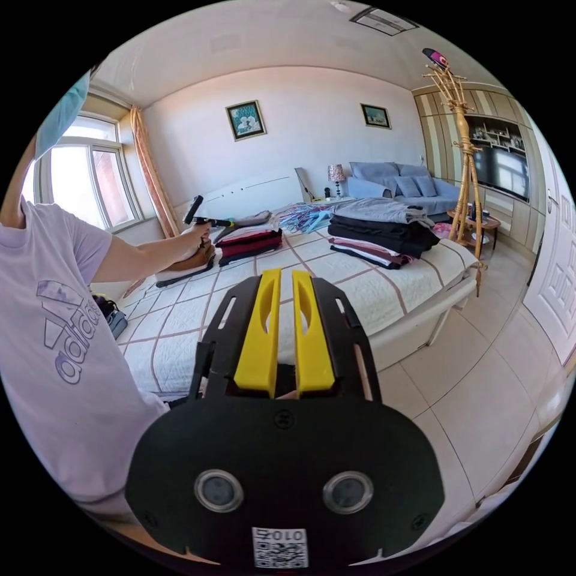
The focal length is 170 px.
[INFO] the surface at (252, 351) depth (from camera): 7.0 cm
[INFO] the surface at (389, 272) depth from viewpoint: 44.0 cm
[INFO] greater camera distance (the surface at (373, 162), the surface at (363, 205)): the surface at (373, 162)
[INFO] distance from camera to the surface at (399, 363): 73.3 cm
